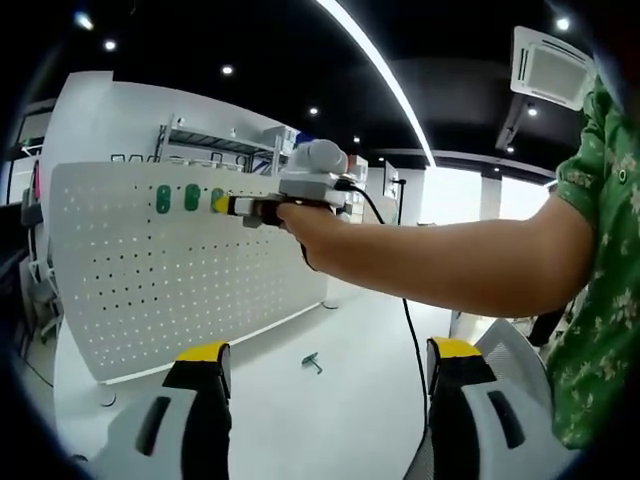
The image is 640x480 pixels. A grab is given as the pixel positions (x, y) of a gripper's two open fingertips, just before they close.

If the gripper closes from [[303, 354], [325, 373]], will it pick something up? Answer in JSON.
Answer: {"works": true}

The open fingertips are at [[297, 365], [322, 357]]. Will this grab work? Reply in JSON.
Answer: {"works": true}

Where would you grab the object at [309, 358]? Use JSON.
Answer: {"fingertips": [[295, 365], [325, 357]]}

